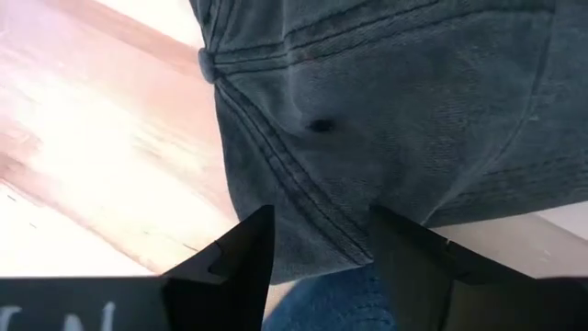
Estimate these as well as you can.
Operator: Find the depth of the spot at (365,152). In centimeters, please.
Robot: I'd say 11.9 centimeters.
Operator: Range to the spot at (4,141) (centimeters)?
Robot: Maybe 20.7 centimeters.
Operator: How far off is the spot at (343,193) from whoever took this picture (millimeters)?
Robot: I'd estimate 124 millimeters.
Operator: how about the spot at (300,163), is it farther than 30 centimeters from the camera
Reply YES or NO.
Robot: NO
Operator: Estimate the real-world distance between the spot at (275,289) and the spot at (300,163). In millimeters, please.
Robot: Approximately 81 millimeters.
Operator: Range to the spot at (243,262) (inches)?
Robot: About 2.6 inches.
